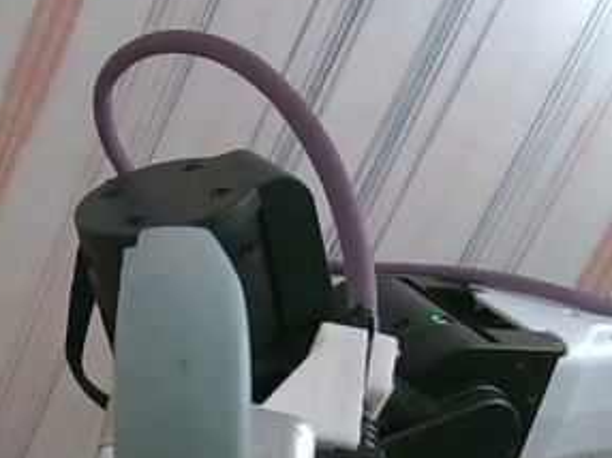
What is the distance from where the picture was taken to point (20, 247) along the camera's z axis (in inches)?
28.20

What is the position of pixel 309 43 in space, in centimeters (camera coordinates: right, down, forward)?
(0.0, -15.3, 72.1)

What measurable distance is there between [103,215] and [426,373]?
0.118 m

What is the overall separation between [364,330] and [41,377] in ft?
2.021

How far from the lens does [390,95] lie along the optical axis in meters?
0.737

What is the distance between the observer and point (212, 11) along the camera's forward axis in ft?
2.316

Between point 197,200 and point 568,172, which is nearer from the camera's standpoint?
point 197,200

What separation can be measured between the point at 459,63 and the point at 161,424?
2.311 ft

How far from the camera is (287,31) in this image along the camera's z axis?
717 millimetres

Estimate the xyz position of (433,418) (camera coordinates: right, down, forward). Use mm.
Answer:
(40, 60, 270)

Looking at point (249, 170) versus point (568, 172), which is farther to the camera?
point (568, 172)

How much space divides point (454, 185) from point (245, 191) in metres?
0.539

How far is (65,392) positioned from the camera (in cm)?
75.1

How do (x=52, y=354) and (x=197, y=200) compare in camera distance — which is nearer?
(x=197, y=200)

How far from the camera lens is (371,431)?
0.180 m

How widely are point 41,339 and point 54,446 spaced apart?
10.7 cm

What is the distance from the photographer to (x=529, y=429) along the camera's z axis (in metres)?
0.304

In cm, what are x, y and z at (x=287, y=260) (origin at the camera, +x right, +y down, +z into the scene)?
(-0.6, 0.9, 25.2)

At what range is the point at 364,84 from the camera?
0.733m

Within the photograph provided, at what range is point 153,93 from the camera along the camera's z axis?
71.0 cm

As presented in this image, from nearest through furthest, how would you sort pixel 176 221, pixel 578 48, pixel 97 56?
pixel 176 221 → pixel 97 56 → pixel 578 48

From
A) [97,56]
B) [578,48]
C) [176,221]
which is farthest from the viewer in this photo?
[578,48]

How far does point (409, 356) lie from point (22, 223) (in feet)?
1.689
